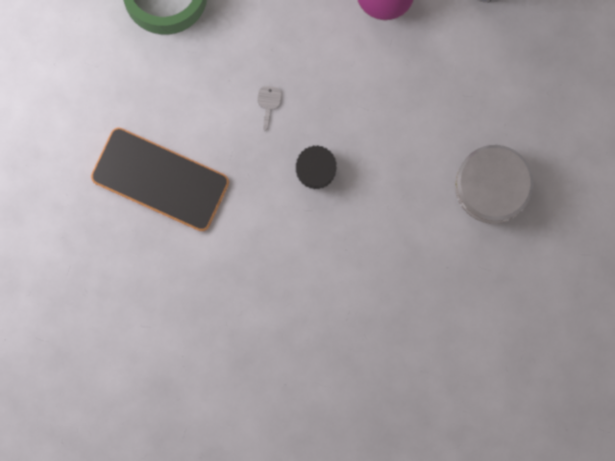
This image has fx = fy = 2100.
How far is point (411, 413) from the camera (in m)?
2.315
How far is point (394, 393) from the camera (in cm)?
231.8
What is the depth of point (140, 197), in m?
2.335
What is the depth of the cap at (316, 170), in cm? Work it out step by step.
Real size ≈ 4.8 cm
Endpoints: (316, 145), (316, 188)
Apparent size = 188 − 145 = 43 px
Distance from the camera = focal length × real size / apparent size = 2100 × 4.8 / 43 = 234.4 cm
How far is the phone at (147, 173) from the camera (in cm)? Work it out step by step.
Real size ≈ 14.4 cm
Endpoints: (101, 153), (219, 206)
Apparent size = √((219 − 101)² + (206 − 153)²) = 129 px
Distance from the camera = focal length × real size / apparent size = 2100 × 14.4 / 129 = 234.4 cm
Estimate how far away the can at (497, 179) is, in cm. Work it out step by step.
Real size ≈ 8.8 cm
Endpoints: (466, 212), (522, 155)
Apparent size = √((522 − 466)² + (212 − 155)²) = 80 px
Distance from the camera = focal length × real size / apparent size = 2100 × 8.8 / 80 = 231.0 cm
